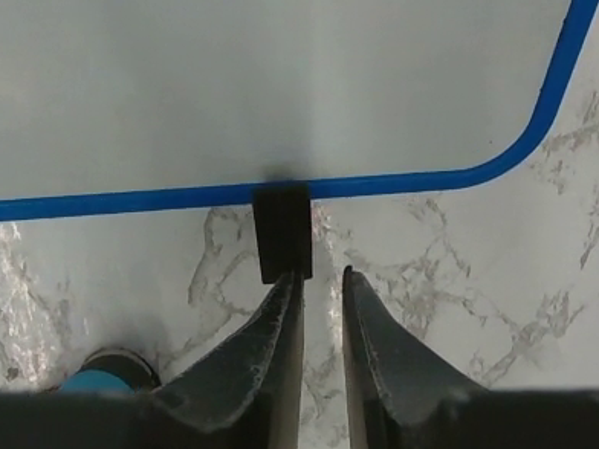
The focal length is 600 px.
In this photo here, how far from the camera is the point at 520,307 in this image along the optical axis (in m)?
0.182

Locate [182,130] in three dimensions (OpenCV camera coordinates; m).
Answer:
(-0.031, -0.026, 0.163)

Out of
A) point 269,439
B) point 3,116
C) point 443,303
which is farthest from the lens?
point 443,303

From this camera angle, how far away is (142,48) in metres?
0.159

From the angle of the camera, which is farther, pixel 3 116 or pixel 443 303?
pixel 443 303

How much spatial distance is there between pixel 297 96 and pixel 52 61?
0.065 meters

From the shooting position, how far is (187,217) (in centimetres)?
16.6

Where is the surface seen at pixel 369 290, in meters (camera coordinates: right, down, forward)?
(0.015, 0.014, 0.128)

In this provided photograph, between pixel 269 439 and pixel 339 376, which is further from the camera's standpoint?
pixel 339 376

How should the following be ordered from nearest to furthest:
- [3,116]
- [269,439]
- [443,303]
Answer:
1. [269,439]
2. [3,116]
3. [443,303]

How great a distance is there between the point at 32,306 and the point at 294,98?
3.53 inches

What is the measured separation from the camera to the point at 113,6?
15.7cm

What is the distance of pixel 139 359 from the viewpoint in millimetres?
166

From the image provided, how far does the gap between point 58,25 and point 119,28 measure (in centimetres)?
1.6

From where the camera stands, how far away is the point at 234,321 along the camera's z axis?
171mm

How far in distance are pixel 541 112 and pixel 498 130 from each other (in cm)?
1.5

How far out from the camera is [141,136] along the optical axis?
16.2 cm

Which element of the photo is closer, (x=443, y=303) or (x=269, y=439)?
(x=269, y=439)

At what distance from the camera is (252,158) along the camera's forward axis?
166 mm

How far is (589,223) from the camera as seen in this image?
7.16 inches

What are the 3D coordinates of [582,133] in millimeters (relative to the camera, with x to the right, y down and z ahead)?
(88, -28, 179)

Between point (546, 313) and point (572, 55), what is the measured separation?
0.080 metres

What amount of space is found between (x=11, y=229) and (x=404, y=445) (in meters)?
0.144
